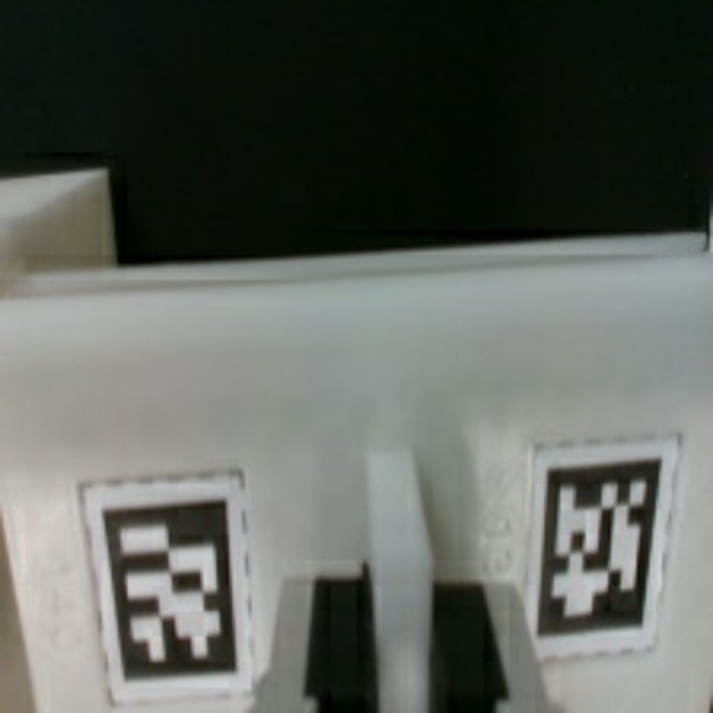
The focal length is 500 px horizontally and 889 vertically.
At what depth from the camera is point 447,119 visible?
13.8 cm

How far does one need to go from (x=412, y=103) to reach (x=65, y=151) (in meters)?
0.089

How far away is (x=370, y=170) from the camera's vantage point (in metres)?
0.138

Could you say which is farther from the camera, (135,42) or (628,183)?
(628,183)

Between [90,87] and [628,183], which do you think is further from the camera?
[628,183]

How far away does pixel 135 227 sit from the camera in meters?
0.132

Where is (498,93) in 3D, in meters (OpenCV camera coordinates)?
(0.038, -0.040, 0.138)

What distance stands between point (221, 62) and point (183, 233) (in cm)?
2.7

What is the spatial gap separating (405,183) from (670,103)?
77 mm

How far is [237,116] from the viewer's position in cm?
13.1

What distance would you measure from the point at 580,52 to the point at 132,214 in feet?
0.405

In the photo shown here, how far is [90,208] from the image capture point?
0.413 ft

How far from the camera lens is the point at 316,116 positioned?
0.134 m

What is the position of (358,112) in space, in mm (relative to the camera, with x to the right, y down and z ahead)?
(-1, -36, 135)

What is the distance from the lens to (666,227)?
0.496 feet

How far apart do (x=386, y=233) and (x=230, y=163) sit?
0.142 ft

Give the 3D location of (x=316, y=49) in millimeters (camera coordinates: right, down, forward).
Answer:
(-12, -44, 131)

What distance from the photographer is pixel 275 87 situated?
0.430 feet

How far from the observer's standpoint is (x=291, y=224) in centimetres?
13.7
